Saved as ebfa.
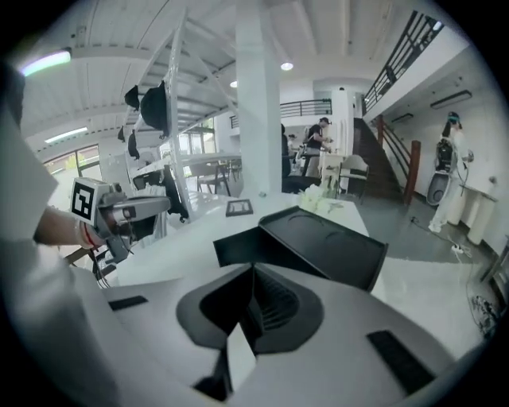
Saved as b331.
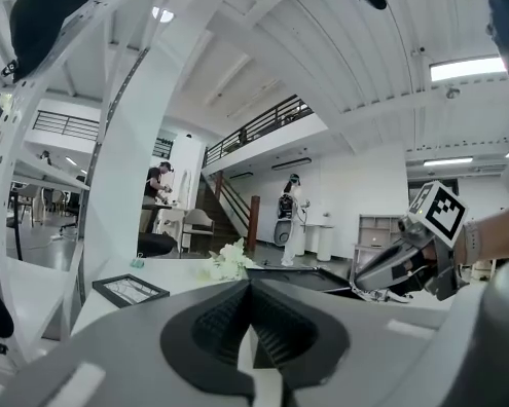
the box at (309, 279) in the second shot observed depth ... 0.365 metres
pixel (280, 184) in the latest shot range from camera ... 4.359 metres
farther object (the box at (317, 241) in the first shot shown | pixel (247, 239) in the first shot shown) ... pixel (247, 239) in the first shot shown
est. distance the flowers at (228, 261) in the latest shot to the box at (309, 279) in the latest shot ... 0.255 metres
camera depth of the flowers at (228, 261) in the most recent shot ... 0.485 metres
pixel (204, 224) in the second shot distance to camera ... 2.474 metres
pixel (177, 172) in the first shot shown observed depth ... 0.473 metres
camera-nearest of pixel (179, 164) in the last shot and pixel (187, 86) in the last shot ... pixel (179, 164) in the last shot
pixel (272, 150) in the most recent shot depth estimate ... 3.453 metres
